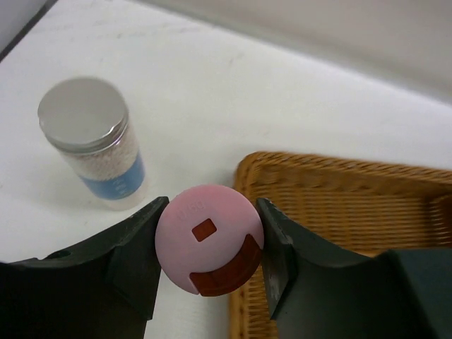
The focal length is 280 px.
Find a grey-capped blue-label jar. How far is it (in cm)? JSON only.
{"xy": [92, 151], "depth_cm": 18.7}
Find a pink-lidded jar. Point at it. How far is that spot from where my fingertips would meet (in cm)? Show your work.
Where the fingertips would meet: at (211, 204), depth ~ 14.9 cm
Pink-lidded jar: at (204, 225), depth ~ 11.1 cm
Forward = object depth - fingertip depth = 11.1 - 14.9 = -3.8 cm
Right of the fingertips ~ -0.2 cm
Down from the fingertips ~ 0.4 cm
Total distance = sqrt(forward**2 + right**2 + down**2) = sqrt((-3.8)**2 + (-0.2)**2 + 0.4**2) = 3.8 cm
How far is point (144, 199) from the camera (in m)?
0.321
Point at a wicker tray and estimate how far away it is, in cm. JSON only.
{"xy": [332, 169], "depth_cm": 30.4}
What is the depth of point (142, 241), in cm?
10.3
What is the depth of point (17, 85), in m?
0.360
